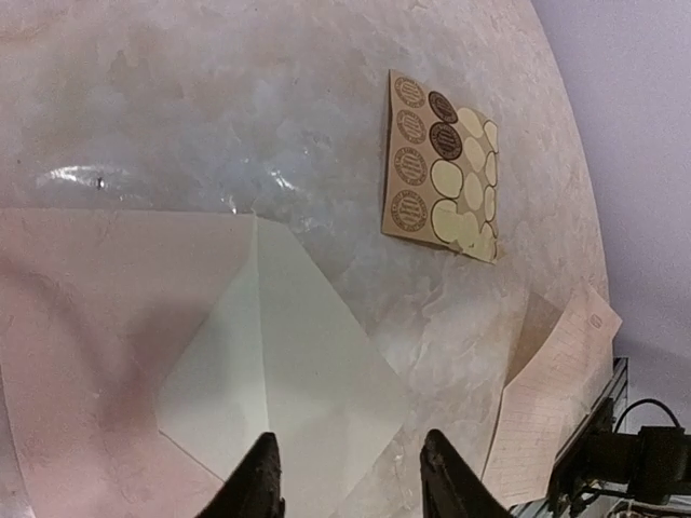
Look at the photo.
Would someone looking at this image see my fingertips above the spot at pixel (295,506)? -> yep
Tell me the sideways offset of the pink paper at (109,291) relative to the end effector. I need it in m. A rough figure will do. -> left by 0.09 metres
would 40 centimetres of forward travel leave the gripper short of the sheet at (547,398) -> nope
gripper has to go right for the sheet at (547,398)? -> yep
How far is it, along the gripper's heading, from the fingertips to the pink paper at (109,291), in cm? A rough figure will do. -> 5 centimetres
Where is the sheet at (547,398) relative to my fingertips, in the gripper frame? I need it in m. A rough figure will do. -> right by 0.19 metres, down by 0.17 metres and forward by 0.16 metres
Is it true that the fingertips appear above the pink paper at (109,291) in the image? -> nope
